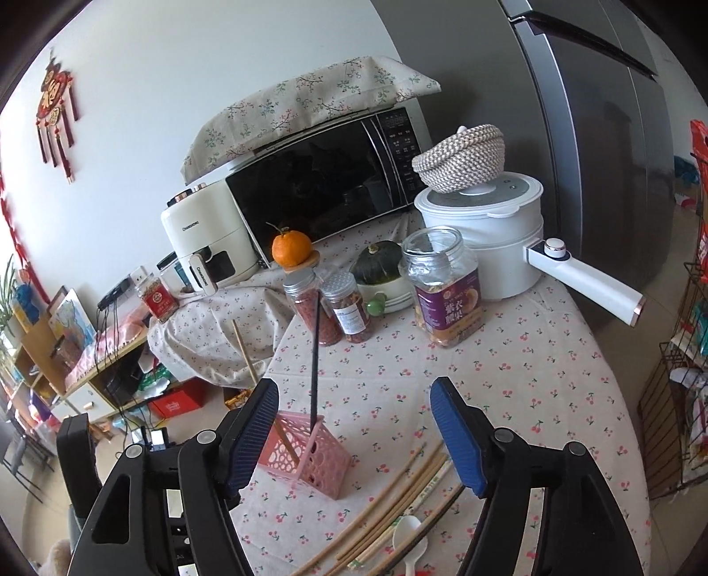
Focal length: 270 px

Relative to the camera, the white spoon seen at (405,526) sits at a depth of 22 cm.
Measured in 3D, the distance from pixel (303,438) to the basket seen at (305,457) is 9 cm.
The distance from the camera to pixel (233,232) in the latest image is 66 cm.
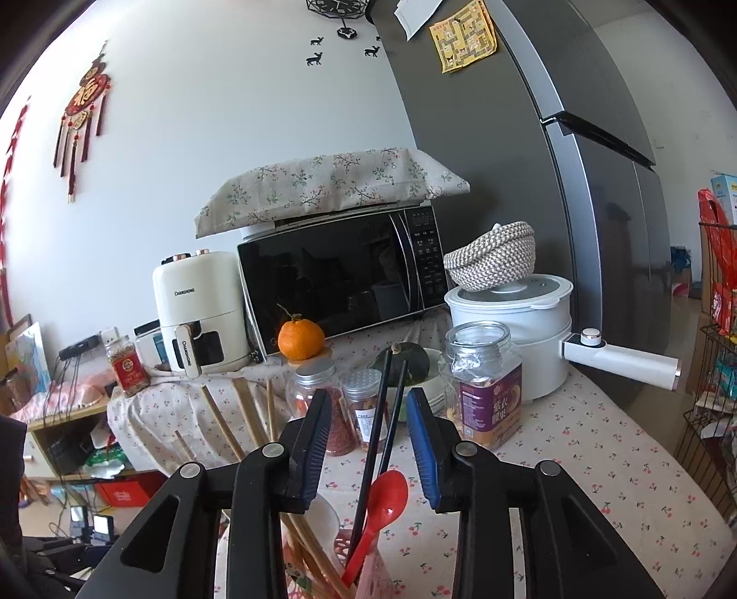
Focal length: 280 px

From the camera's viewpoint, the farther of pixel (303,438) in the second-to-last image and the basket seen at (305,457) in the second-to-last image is pixel (303,438) in the second-to-last image.
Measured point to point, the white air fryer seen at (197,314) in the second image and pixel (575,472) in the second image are 74 cm apart.
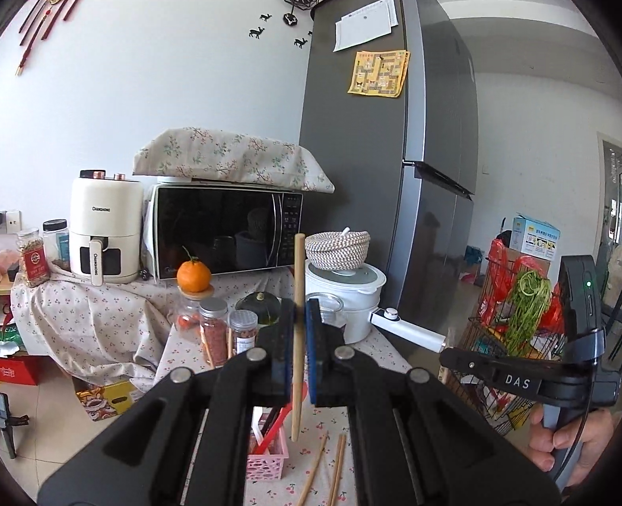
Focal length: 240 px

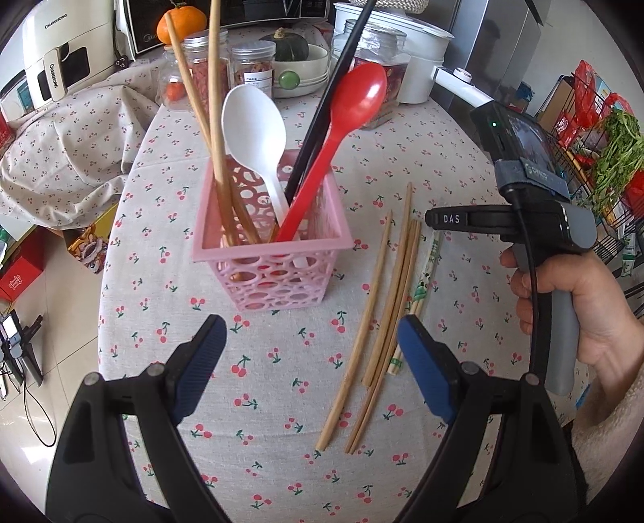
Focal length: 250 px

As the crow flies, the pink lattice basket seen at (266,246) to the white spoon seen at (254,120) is 7 cm.
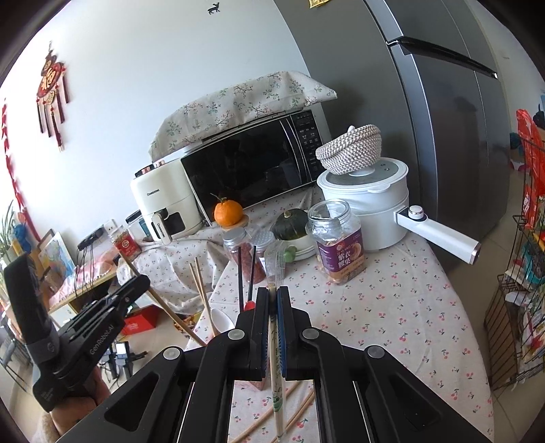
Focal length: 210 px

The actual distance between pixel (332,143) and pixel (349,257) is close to 25 cm.
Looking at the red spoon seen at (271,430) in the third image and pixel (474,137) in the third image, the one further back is pixel (474,137) in the third image.
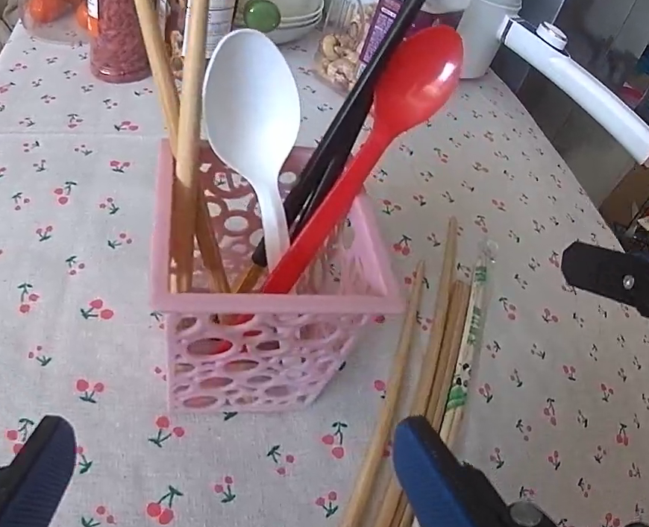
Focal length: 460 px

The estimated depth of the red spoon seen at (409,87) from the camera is 16 cm.
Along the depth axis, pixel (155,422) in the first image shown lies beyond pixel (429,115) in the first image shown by 25 cm.
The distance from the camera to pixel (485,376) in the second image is 32 cm.
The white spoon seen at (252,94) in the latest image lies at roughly 15 cm from the camera.
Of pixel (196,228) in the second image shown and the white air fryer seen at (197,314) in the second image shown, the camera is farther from the white air fryer seen at (197,314) in the second image shown.
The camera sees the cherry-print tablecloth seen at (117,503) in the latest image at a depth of 16 cm.
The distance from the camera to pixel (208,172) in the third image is 53 cm.
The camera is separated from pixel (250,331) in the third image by 47 cm.
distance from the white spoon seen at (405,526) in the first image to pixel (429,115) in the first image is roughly 99 cm
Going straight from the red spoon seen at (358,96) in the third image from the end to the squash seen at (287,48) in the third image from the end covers 31 cm.
